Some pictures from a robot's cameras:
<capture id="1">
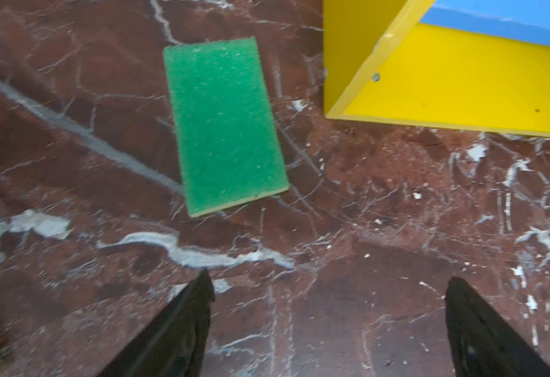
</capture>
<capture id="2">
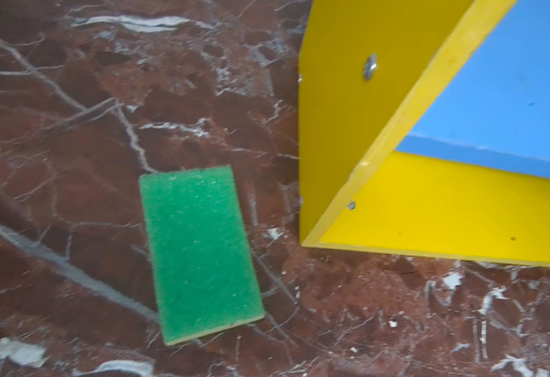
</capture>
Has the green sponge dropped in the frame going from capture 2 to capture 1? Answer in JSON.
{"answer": "no"}
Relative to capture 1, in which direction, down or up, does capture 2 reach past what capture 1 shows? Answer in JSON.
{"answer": "up"}
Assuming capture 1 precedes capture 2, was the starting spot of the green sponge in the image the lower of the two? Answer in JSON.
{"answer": "no"}
